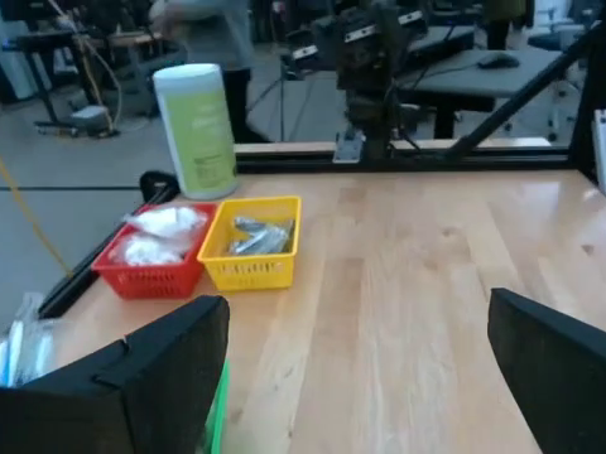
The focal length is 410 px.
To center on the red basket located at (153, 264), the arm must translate left.
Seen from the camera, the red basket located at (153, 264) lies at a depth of 46 cm.
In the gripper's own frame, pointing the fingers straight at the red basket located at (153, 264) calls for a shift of 20 cm left and 14 cm down.
